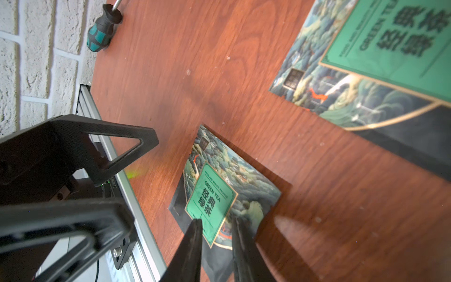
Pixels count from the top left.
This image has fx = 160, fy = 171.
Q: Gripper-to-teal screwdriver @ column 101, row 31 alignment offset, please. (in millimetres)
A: left 194, then up 118
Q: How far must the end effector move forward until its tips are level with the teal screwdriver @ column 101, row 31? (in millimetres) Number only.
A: 241
